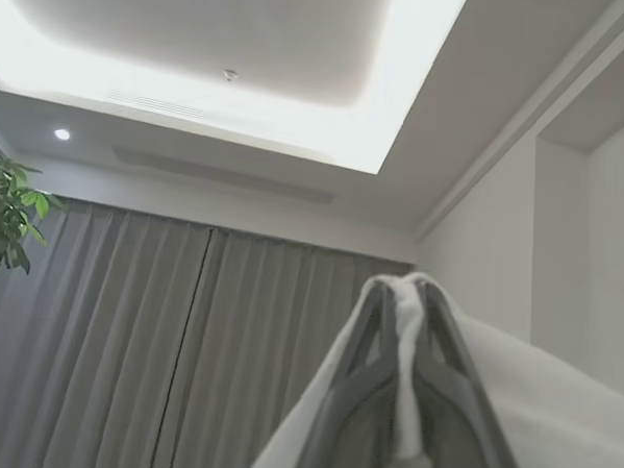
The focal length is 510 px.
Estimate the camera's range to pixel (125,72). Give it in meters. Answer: About 3.038 meters from the camera.
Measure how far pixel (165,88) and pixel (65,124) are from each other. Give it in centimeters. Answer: Around 85.0 centimeters, point to point.
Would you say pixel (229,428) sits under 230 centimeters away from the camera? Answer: No
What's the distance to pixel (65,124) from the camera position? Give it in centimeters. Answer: Estimated at 353.2 centimeters.
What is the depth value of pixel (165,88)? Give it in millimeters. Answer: I'd say 3103 millimeters.
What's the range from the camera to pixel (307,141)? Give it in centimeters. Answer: Estimated at 327.0 centimeters.
